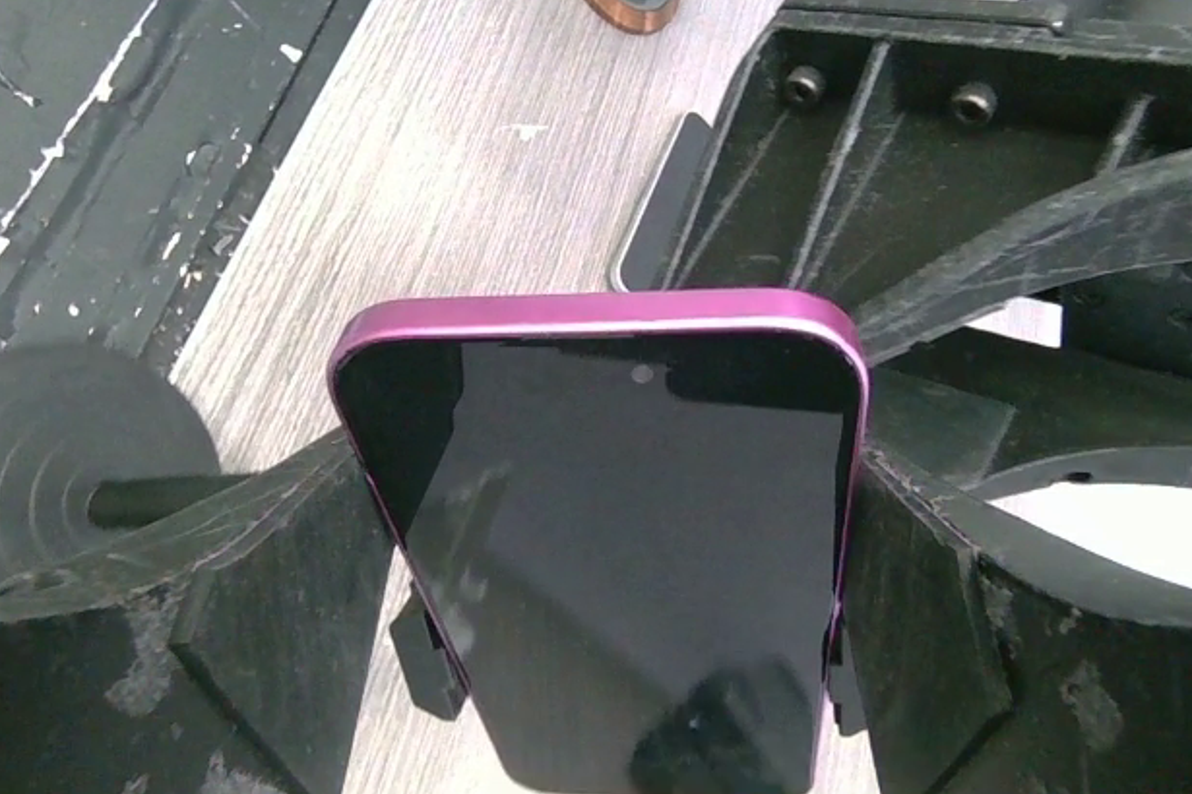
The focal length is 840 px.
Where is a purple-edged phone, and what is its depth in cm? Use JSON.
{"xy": [605, 436], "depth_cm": 11.1}
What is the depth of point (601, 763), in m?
0.170
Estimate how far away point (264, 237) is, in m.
0.361
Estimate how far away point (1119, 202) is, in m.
0.112
